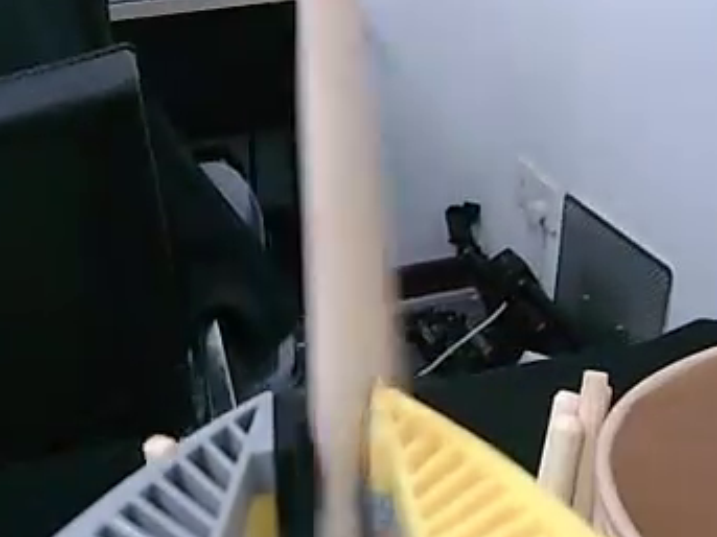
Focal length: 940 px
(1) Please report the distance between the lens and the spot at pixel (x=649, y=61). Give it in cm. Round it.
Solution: 105cm.
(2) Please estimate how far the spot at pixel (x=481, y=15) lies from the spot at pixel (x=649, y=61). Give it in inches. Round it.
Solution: ~15in
